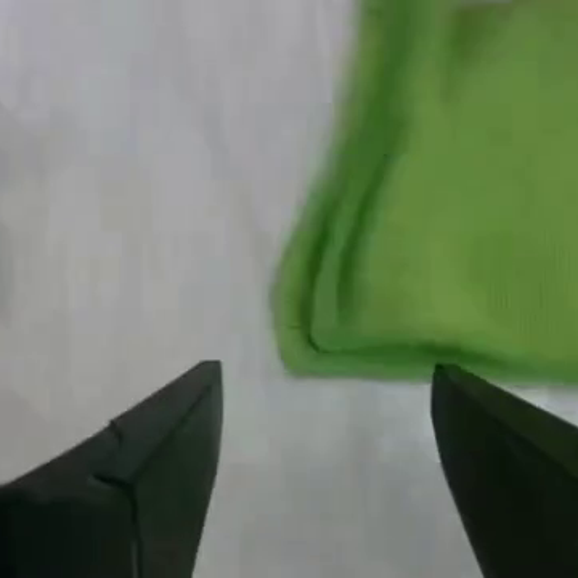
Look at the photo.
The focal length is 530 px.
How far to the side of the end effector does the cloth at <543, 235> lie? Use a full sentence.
Relative to the jaws, the side-to-side position of the cloth at <543, 235> is 76 mm to the right.
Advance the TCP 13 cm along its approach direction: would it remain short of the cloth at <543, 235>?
nope
